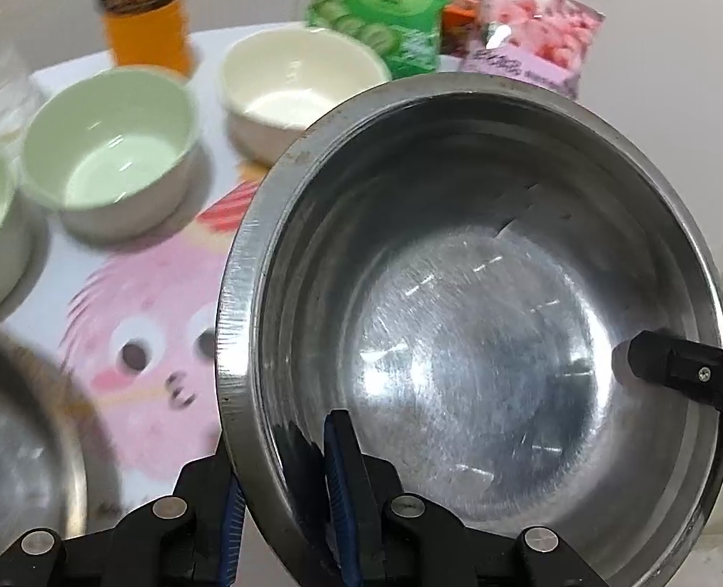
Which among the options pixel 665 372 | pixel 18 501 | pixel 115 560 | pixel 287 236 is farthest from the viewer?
pixel 18 501

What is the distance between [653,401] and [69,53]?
1.122 meters

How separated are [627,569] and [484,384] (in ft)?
0.288

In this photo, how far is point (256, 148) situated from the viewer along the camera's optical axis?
270 mm

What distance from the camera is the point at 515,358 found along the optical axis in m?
0.156

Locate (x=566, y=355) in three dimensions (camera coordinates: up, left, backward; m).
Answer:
(-0.023, -0.080, -0.156)

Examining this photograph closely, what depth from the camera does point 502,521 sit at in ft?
0.440

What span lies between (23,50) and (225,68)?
846 millimetres

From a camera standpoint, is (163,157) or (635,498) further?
(163,157)

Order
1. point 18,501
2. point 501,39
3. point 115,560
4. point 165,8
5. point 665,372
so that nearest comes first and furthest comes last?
point 115,560
point 665,372
point 18,501
point 165,8
point 501,39

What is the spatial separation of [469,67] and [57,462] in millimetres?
409

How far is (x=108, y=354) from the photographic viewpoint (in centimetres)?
21.6

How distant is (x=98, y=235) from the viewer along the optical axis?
0.749 ft

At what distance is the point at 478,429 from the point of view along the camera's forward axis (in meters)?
0.148

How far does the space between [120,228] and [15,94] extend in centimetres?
15.6

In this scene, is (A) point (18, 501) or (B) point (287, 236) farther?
(A) point (18, 501)

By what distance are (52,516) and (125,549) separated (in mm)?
187

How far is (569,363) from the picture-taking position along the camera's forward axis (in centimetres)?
15.6

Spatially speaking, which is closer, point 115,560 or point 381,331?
point 115,560

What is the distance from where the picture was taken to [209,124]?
0.299 metres

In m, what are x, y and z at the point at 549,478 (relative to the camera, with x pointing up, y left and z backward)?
(-0.067, -0.073, -0.144)

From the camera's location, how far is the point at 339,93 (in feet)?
1.031

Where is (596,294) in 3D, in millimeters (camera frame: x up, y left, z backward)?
(1, -93, -156)
